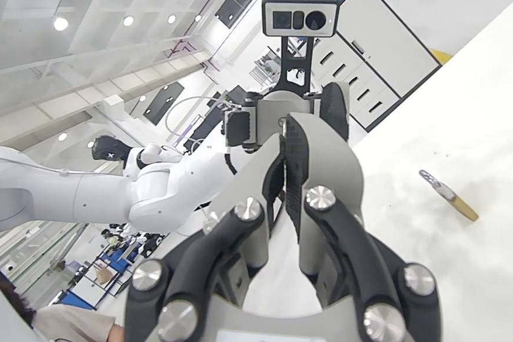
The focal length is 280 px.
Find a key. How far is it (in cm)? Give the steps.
Location: (450, 194)
Endpoints: (421, 170), (476, 220)
Size in pixels = sqrt((476 - 421)**2 + (220 - 170)**2) = 74 px
Actual size ~ 7.0 cm
Depth = focal length * actual size / size in pixels = 280 * 7.0 / 74 = 26.5 cm
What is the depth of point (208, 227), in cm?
8.0
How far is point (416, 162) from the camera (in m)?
0.410
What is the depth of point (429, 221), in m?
0.316
